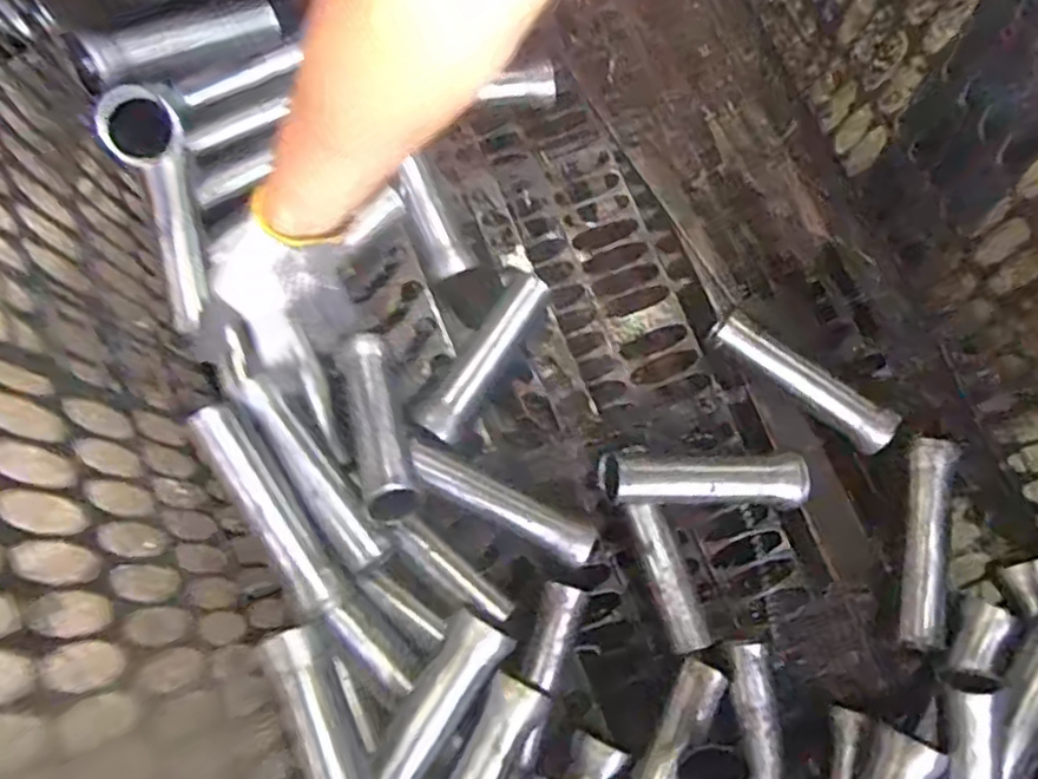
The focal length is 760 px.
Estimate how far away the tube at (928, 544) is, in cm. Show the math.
Endpoints: (934, 437), (922, 651)
Actual size ≈ 19.8 cm
Size in pixels = √((934 − 922)² + (651 − 437)²) = 214 px
Distance = focal length × actual size ÷ size in pixels = 760 × 19.8 ÷ 214 = 70.3 cm
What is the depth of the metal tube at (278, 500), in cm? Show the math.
Endpoints: (206, 406), (330, 611)
Actual size ≈ 19.7 cm
Size in pixels = √((330 − 206)² + (611 − 406)²) = 240 px
Distance = focal length × actual size ÷ size in pixels = 760 × 19.7 ÷ 240 = 62.4 cm
